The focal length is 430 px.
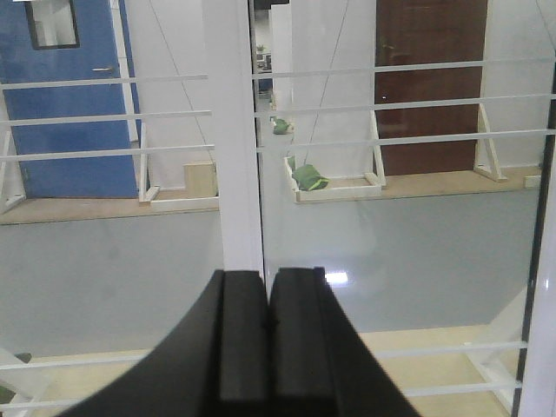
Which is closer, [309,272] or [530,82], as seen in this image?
[309,272]

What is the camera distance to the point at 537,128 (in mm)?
840

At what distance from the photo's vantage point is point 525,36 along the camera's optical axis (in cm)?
79.6

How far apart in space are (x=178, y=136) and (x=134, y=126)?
89mm

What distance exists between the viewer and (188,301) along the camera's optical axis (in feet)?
3.103

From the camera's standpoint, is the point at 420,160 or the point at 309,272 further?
the point at 420,160

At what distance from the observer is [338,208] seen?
88.3 centimetres

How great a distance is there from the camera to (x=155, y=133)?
84.2 cm

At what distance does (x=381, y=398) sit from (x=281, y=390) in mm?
16

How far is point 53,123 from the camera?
2.725 feet

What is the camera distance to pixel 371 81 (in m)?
0.800

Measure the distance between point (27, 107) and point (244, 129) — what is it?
420 mm

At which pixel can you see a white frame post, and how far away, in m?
(232, 131), 0.806 m

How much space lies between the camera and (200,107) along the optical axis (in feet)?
2.673

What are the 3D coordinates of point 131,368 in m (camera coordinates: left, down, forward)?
(0.026, 0.034, 0.081)

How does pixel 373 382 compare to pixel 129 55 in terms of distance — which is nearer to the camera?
pixel 373 382

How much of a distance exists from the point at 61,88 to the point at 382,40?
0.607 m

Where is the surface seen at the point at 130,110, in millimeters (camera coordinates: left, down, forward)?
(267, -152, 831)
